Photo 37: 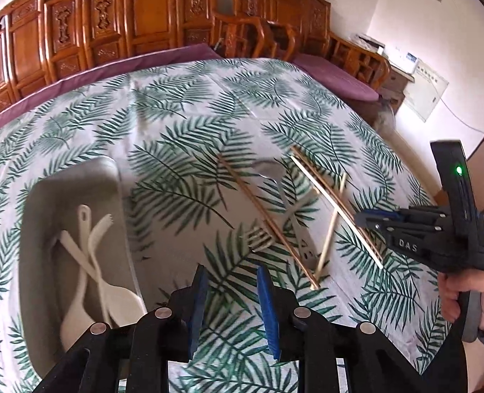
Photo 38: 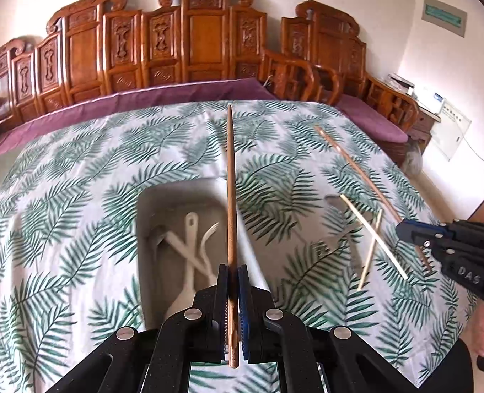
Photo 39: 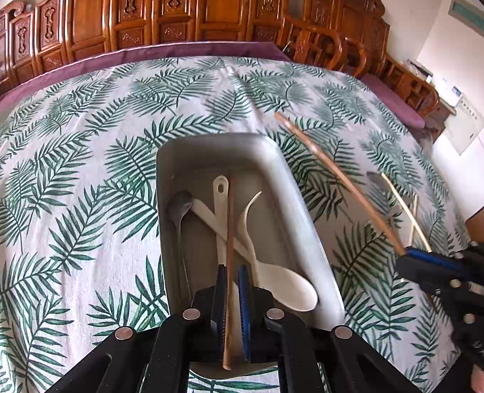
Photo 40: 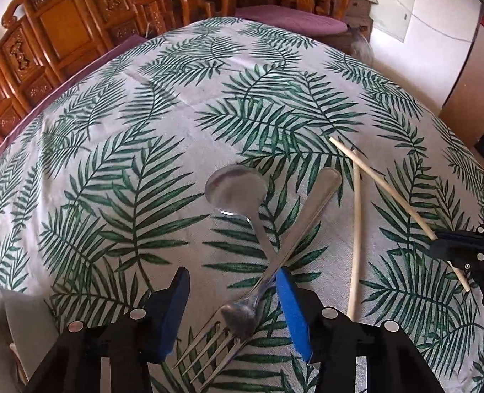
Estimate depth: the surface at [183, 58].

Estimated at 29.1 cm.

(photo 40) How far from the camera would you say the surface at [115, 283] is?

Its depth is about 12.9 cm.

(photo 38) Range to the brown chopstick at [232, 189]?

15.9 cm, roughly.

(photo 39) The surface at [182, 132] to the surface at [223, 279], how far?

They're about 24.1 cm apart.

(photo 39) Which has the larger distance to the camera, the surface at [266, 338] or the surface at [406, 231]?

The surface at [406, 231] is further.

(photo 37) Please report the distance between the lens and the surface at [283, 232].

Roughly 23.5 cm from the viewpoint.

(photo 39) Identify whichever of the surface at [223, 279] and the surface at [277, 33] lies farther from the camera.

the surface at [277, 33]

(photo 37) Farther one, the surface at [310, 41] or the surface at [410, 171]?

The surface at [310, 41] is the farther one.

